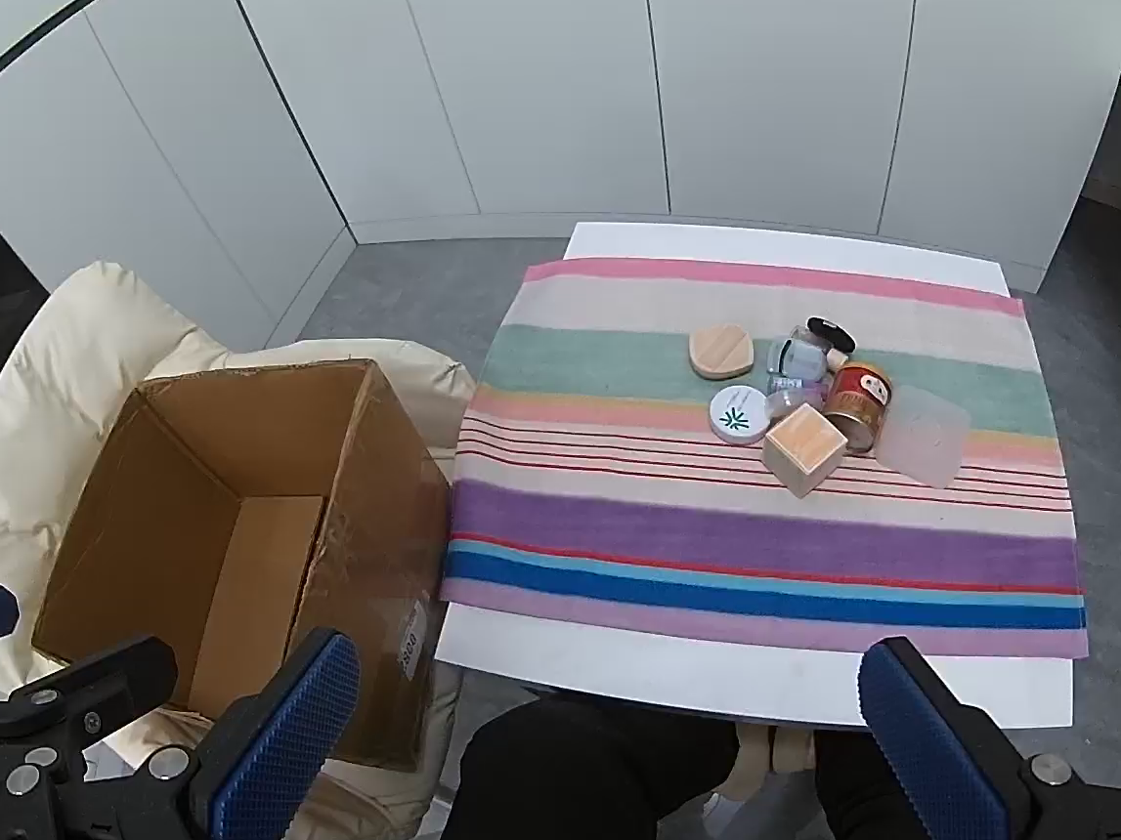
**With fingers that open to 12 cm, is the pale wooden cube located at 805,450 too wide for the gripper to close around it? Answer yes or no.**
no

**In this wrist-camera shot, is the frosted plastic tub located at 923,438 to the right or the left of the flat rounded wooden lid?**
right

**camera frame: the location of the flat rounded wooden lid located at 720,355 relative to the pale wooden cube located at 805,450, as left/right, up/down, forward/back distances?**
left: 5 cm, up: 9 cm, forward: 10 cm

